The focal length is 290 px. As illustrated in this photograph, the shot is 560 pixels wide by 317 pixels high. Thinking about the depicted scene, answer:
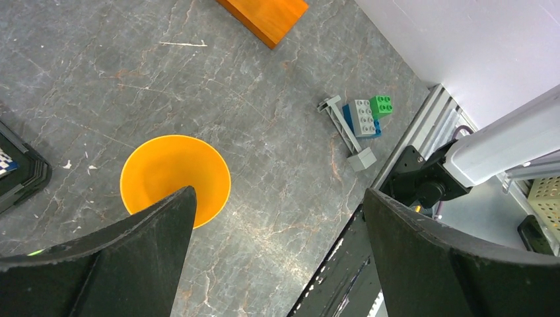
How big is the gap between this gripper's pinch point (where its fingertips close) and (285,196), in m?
0.305

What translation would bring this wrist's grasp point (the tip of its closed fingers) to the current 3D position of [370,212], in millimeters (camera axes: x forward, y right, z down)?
(-13, 43, 7)

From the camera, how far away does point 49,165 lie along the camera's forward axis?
310mm

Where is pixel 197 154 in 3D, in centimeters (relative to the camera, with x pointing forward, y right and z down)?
(26.5, -8.1, -0.5)

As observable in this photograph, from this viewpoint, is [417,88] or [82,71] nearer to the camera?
[82,71]

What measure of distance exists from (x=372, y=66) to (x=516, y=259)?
59.0 cm

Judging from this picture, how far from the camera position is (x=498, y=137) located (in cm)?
34.2

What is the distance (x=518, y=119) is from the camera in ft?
1.052

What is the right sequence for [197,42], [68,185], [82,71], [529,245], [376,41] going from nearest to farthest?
1. [68,185]
2. [82,71]
3. [197,42]
4. [376,41]
5. [529,245]

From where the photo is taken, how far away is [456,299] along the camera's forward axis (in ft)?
0.232

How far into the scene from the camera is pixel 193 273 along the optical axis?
37.4 cm

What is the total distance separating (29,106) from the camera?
1.105 feet

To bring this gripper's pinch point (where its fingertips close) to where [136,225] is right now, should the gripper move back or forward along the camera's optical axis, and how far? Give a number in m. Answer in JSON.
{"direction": "back", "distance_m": 0.055}

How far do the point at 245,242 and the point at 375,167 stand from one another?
0.927ft

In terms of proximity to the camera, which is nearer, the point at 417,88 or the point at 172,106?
the point at 172,106

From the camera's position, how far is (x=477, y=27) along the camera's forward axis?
55.1cm

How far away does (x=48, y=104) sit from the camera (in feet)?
1.132

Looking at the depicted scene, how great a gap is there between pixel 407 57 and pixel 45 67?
65.6 cm

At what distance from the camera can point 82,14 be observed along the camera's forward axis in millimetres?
381

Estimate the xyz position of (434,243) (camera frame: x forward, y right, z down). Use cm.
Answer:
(8.1, 4.3, 2.4)

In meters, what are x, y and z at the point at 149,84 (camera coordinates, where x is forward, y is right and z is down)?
(0.399, -0.190, -0.105)

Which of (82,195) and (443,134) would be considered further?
(443,134)

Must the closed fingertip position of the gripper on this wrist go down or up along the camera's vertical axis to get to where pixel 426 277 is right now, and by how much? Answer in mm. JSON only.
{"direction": "down", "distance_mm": 17}

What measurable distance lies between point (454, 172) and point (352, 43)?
329 millimetres

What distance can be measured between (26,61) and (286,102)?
350 millimetres

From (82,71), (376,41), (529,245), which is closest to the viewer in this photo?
(82,71)

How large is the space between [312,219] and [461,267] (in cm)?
40.0
